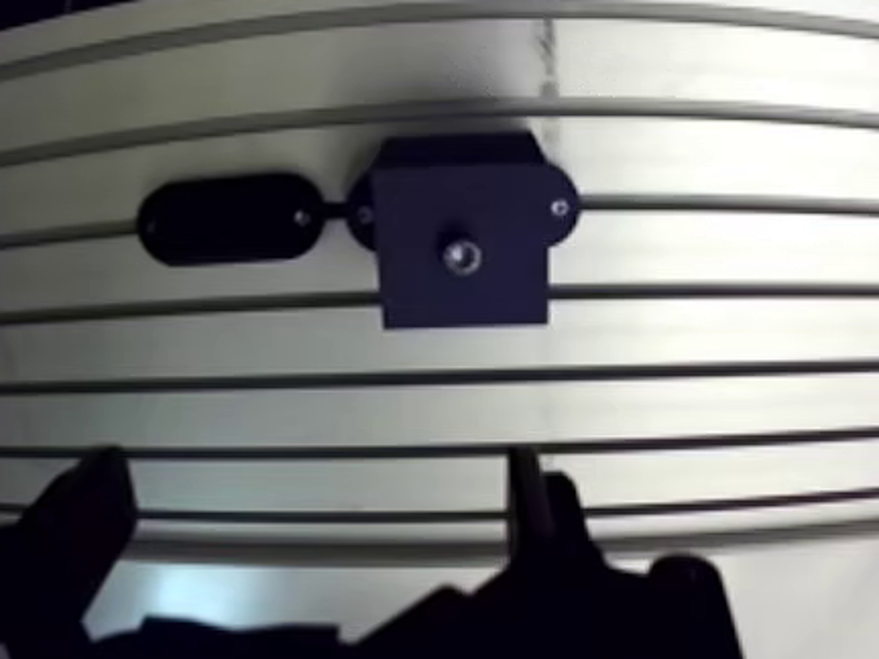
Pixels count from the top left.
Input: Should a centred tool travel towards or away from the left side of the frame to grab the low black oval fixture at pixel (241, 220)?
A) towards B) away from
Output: A
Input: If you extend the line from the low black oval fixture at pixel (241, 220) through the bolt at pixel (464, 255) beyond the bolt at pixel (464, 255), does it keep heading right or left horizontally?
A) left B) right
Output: B
